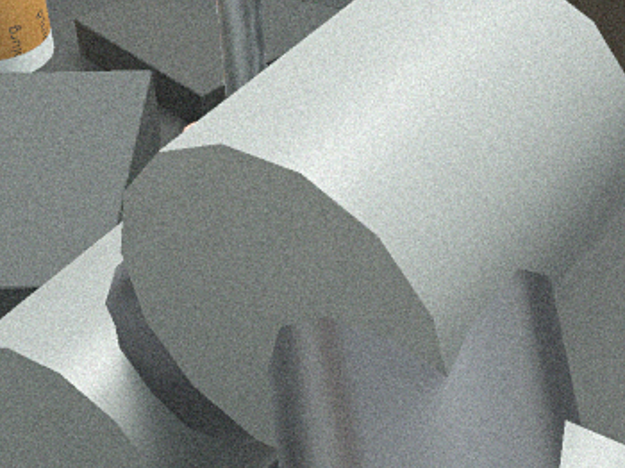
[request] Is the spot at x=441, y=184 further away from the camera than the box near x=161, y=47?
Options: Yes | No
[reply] No
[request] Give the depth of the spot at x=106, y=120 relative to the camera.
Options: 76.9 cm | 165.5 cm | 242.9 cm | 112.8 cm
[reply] 76.9 cm
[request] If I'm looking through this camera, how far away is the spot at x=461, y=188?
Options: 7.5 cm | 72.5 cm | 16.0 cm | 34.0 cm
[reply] 34.0 cm
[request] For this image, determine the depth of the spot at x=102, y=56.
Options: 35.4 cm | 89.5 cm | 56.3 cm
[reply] 89.5 cm
